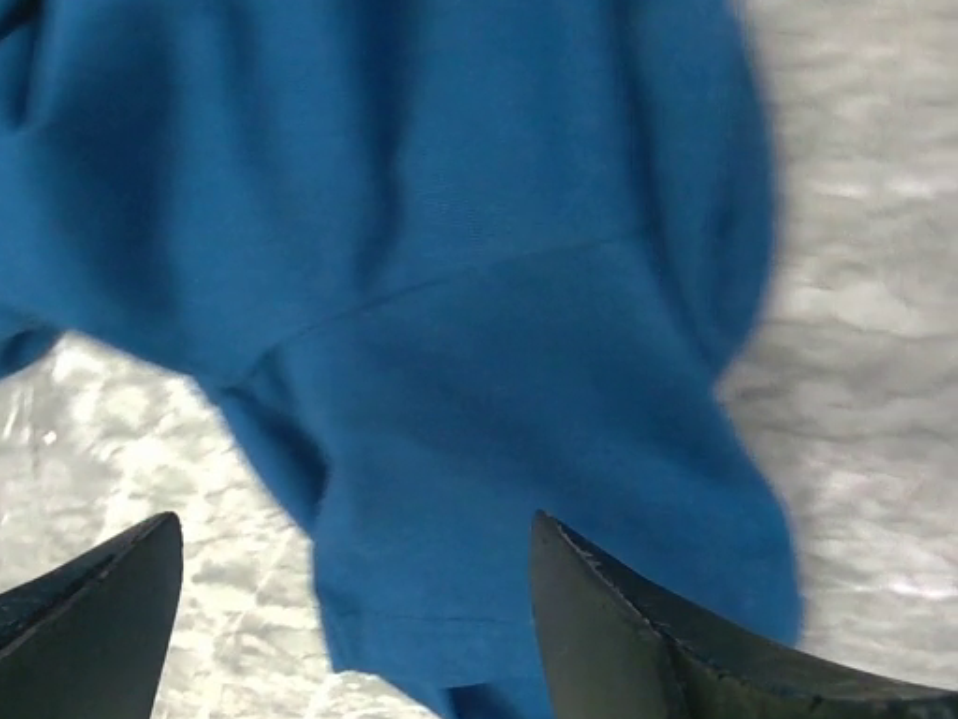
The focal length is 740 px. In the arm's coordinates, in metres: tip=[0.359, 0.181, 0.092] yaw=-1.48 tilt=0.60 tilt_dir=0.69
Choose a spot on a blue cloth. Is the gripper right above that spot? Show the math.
Blue cloth: pixel (444, 236)
Where the gripper would land: (431, 440)
Gap right in the image ≈ 0.005 m
Gap up in the image ≈ 0.053 m
Image right, in the arm's axes = (cos(yaw), sin(yaw)) = (cos(-1.48), sin(-1.48)) = (0.091, -0.996)
Image up, in the arm's axes = (-sin(yaw), cos(yaw)) = (0.996, 0.091)
Move = gap right × image right + gap up × image up = 0.005 × (0.091, -0.996) + 0.053 × (0.996, 0.091) = (0.053, 0.000) m
Target = tip + move = (0.359, 0.181) + (0.053, 0.000) = (0.412, 0.181) m
Length of the move = √(0.053² + 0.000²) = 0.053 m
Lined up (within 0.02 m)? 0.053 ≥ 0.02, so no
